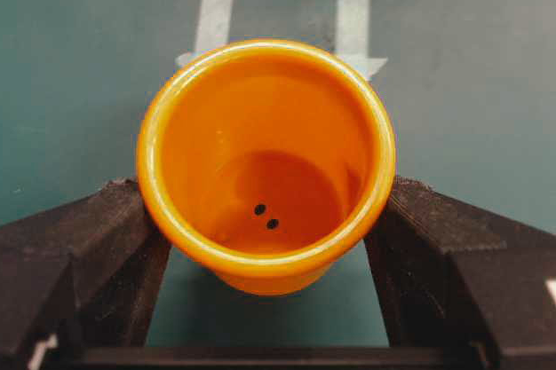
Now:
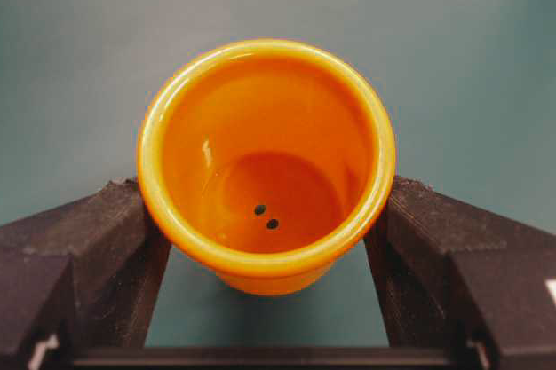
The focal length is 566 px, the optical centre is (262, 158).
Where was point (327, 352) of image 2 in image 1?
on the gripper
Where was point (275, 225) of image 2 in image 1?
moved
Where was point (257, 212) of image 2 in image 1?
moved
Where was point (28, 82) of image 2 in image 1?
[513, 10]
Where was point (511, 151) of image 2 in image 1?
out of view
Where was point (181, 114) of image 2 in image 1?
moved
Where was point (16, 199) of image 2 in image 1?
[497, 121]
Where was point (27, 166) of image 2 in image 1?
[509, 92]
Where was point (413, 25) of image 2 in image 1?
out of view
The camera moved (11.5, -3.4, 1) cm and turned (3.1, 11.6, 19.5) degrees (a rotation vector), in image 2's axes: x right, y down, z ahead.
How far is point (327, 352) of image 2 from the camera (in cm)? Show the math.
Same point in image 1: it moves with the camera, so can't triangulate
Estimated depth ≈ 7.8 cm
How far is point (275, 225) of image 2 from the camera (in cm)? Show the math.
Same point in image 1: it moved, so can't triangulate
Estimated depth ≈ 16.4 cm
